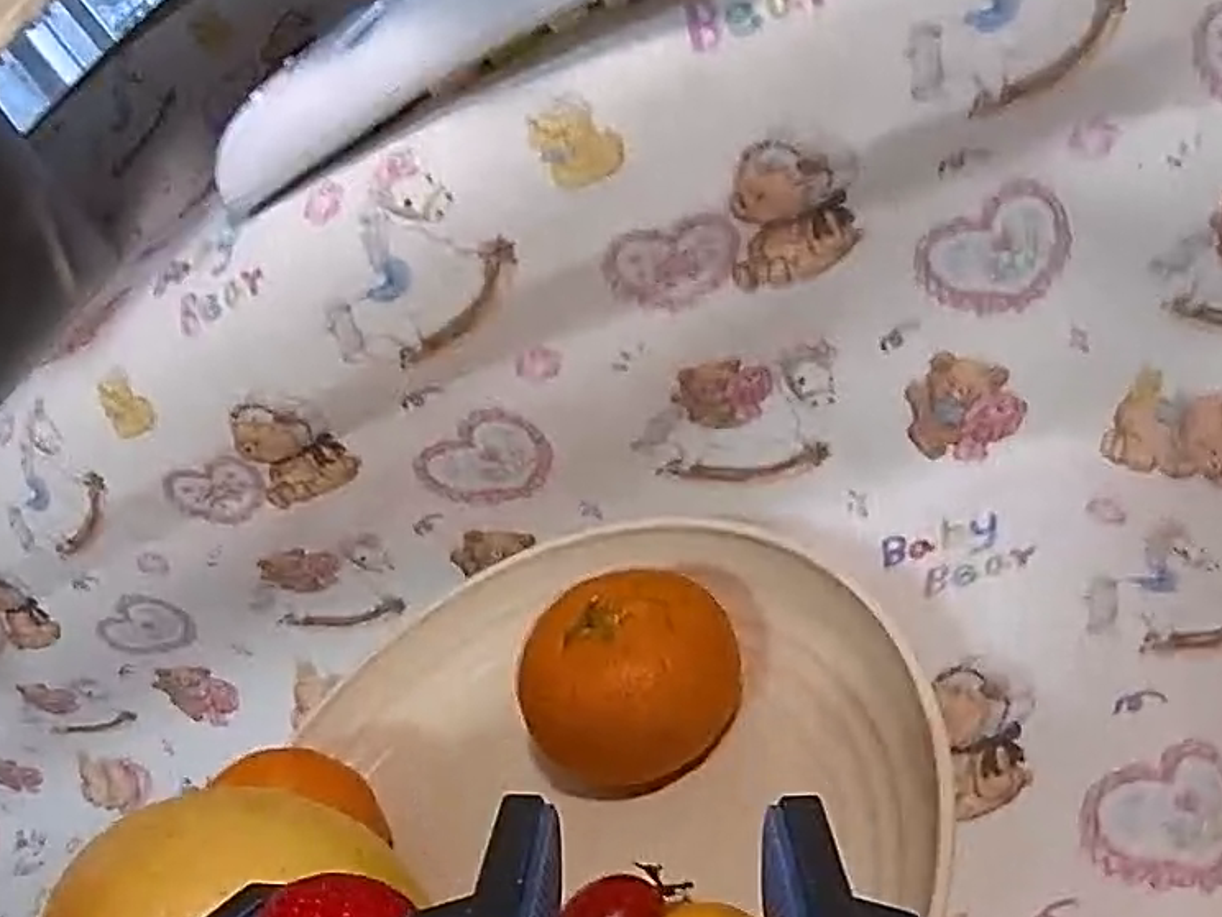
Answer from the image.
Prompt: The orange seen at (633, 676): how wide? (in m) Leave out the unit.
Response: 0.050

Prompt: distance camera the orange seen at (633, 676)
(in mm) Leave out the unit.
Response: 209

